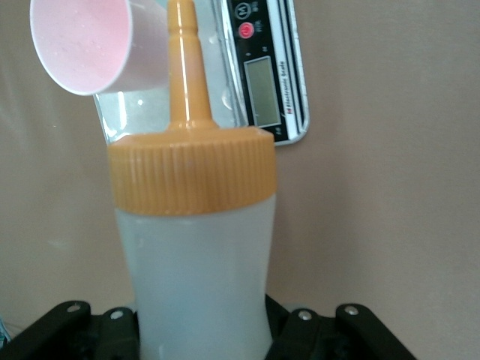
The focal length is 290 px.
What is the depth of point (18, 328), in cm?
53.4
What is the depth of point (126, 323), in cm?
10.5
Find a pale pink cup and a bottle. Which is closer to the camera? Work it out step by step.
Pale pink cup: at (97, 46), depth ≈ 18.7 cm
Bottle: at (193, 184), depth ≈ 8.7 cm
Depths: 8.7 < 18.7
Answer: bottle
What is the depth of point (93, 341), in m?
0.097
